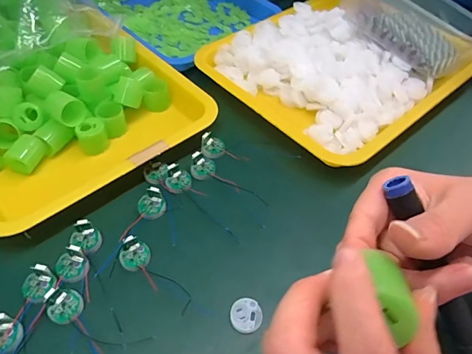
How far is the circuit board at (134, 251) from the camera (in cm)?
33.5
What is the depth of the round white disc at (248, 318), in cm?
31.3
